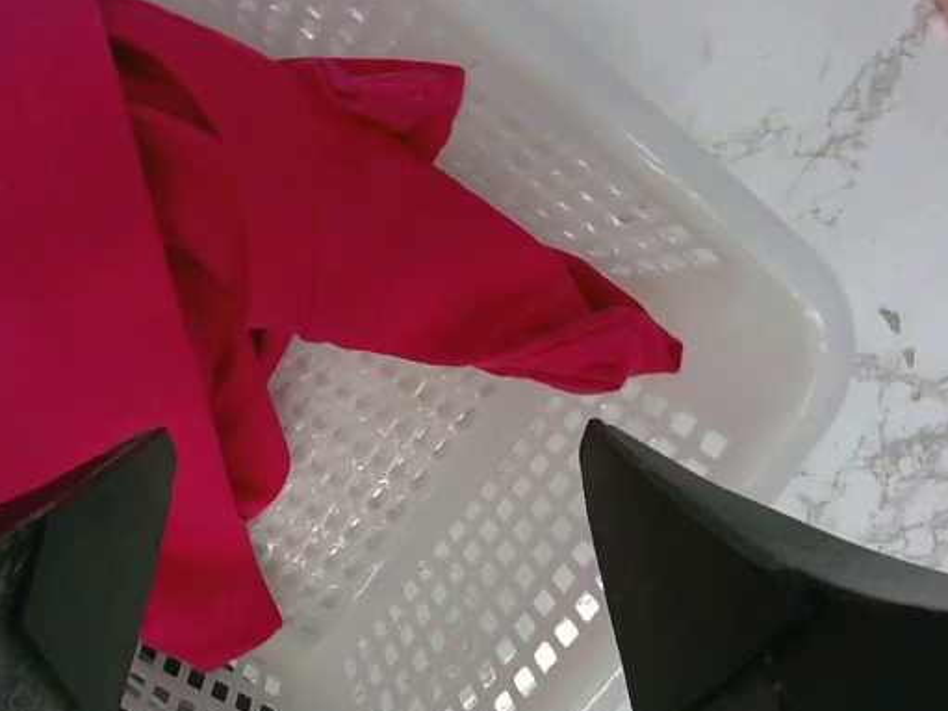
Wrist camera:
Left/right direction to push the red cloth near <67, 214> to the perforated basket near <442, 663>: right.
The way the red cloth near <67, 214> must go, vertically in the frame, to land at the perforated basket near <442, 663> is down.
